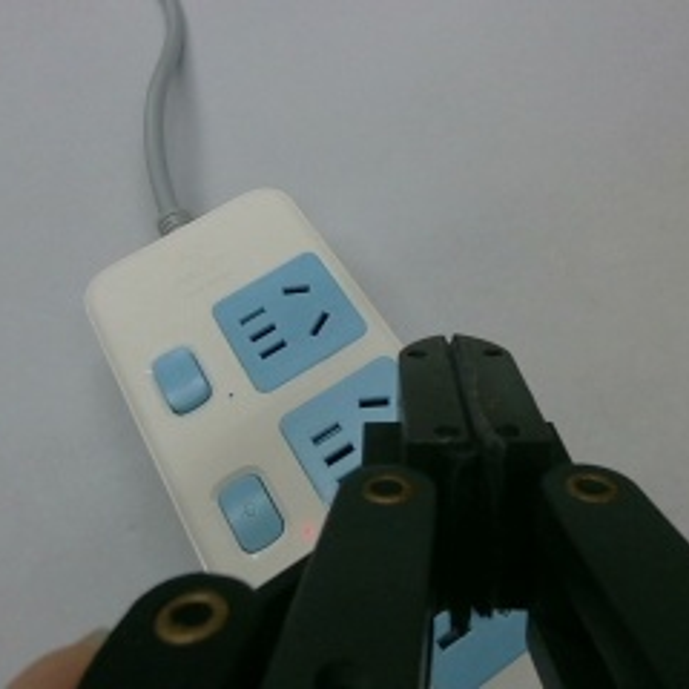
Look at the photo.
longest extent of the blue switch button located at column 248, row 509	0.018 metres
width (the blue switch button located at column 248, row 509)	0.011 metres
